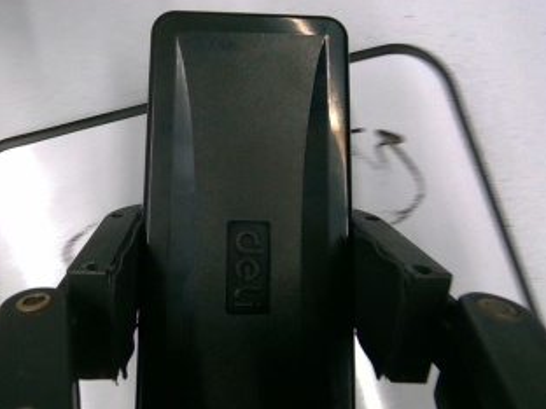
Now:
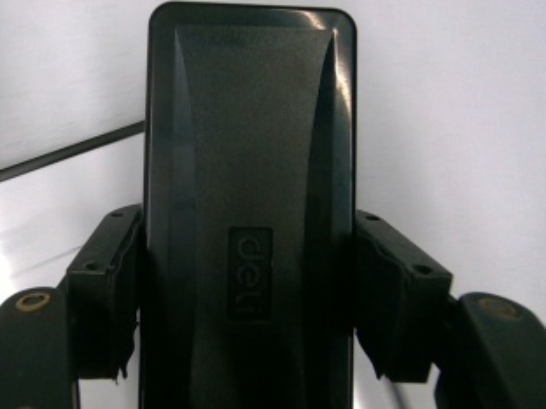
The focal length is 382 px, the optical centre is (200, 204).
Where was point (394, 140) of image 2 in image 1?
out of view
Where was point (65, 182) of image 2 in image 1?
hidden
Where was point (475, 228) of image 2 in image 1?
out of view
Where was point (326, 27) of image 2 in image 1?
moved
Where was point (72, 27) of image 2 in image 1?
out of view
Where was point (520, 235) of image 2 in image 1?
out of view
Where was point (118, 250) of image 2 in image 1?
on the gripper
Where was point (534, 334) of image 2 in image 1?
on the gripper
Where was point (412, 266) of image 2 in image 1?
on the gripper
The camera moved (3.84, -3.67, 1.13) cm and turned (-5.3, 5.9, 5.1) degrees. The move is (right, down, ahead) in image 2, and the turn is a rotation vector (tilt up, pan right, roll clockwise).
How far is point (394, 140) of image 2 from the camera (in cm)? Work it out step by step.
Match in image 1: out of view, so can't triangulate
Estimated depth ≈ 13.0 cm
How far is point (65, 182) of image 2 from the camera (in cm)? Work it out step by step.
Match in image 1: hidden, so can't triangulate
Estimated depth ≈ 11.0 cm
